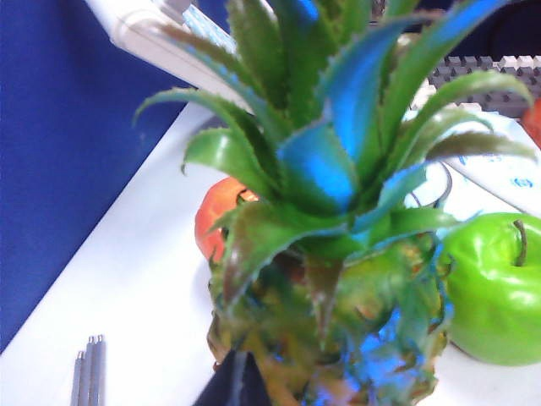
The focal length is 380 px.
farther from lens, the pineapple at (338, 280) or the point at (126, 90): the point at (126, 90)
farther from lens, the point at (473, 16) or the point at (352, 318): the point at (352, 318)
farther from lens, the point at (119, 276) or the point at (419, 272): the point at (119, 276)
